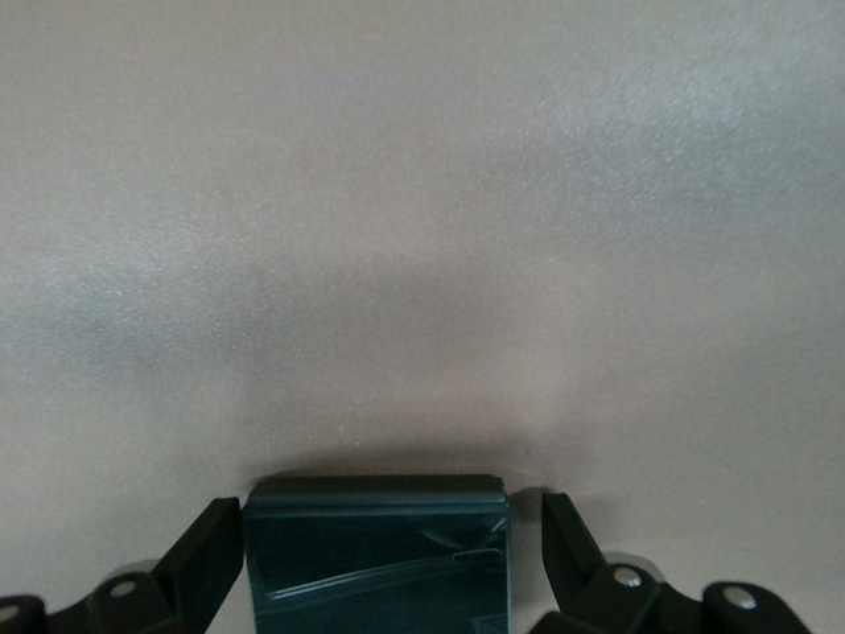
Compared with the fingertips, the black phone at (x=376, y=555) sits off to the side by 2mm left.
